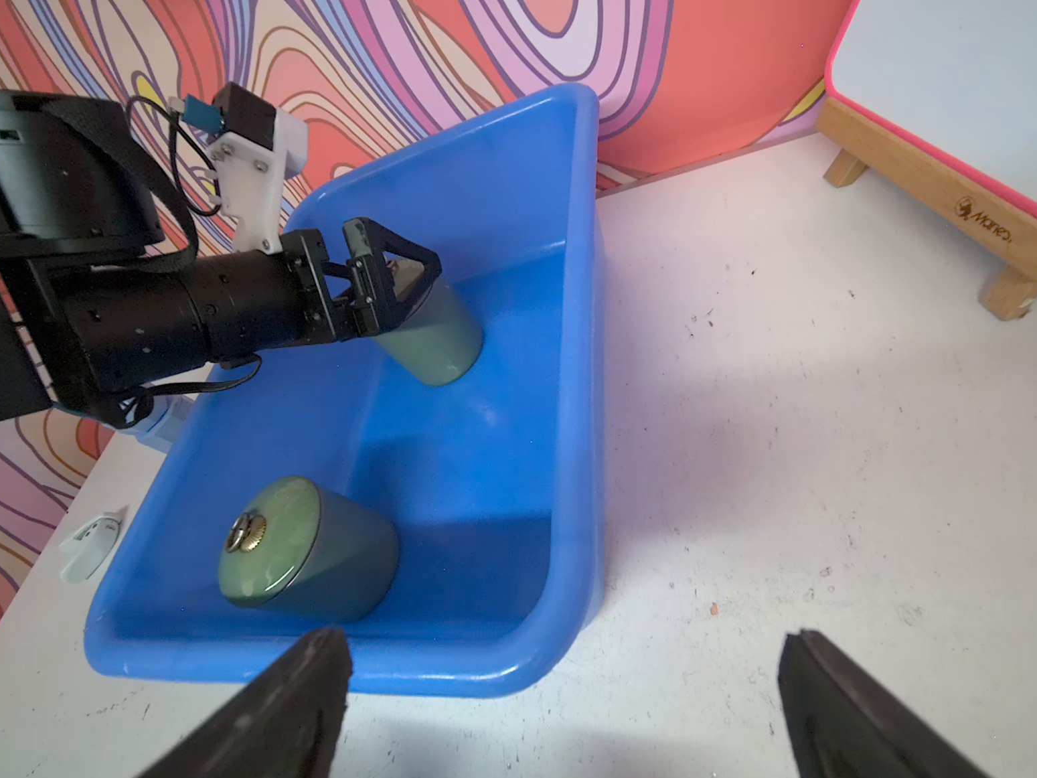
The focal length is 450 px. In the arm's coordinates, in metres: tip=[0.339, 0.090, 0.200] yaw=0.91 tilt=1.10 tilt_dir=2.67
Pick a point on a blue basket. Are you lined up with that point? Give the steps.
Blue basket: pixel (475, 458)
Going straight down, the gripper lands at: (692, 705)
Offset right in the picture ≈ -0.155 m
Offset up in the picture ≈ 0.162 m
Picture right, in the arm's axes = (cos(yaw), sin(yaw)) = (cos(0.91), sin(0.91)) = (0.614, 0.790)
Picture up, in the arm's axes = (-sin(yaw), cos(yaw)) = (-0.790, 0.614)
Move = offset right × picture right + offset up × picture up = -0.155 × (0.614, 0.790) + 0.162 × (-0.790, 0.614) = (-0.223, -0.023) m
Target = tip + move = (0.339, 0.090) + (-0.223, -0.023) = (0.116, 0.067) m
Distance to move = √((-0.223)² + (-0.023)²) = 0.224 m
Lined up (within 0.02 m)? 0.224 ≥ 0.02, so no
